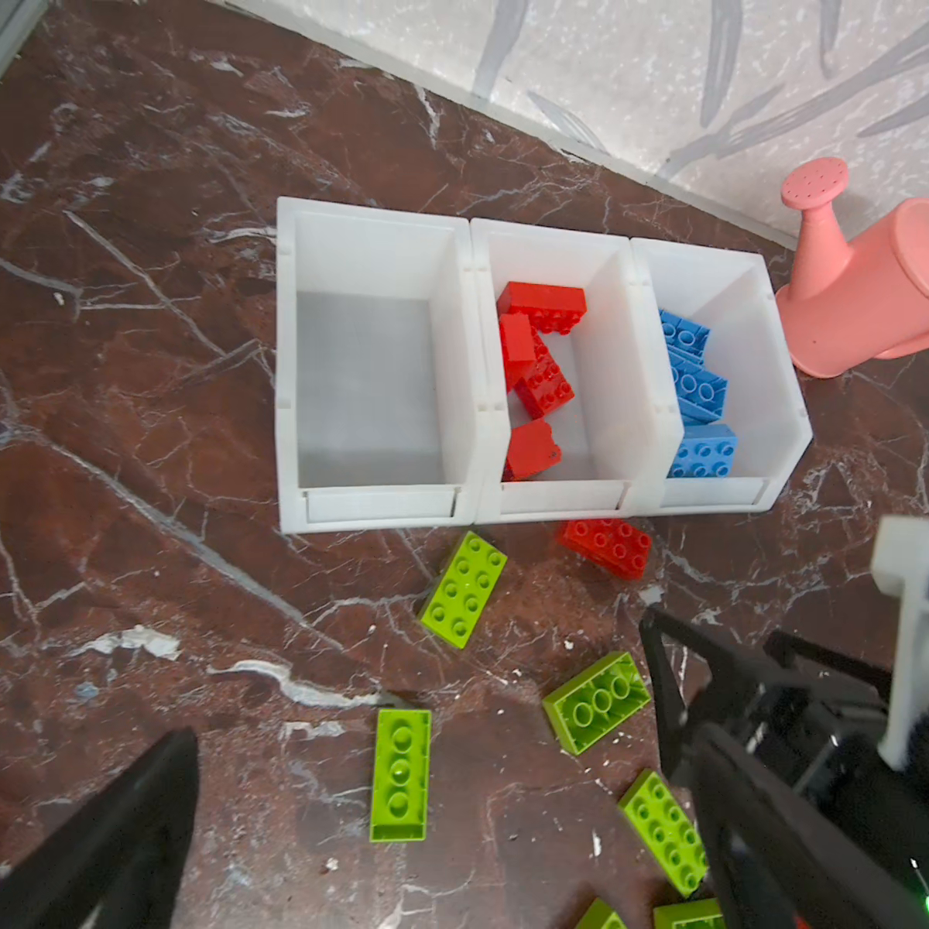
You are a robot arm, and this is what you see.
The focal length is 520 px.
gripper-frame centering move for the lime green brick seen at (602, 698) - right by 10.8cm, down by 19.4cm
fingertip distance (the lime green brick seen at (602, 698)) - 28.5cm
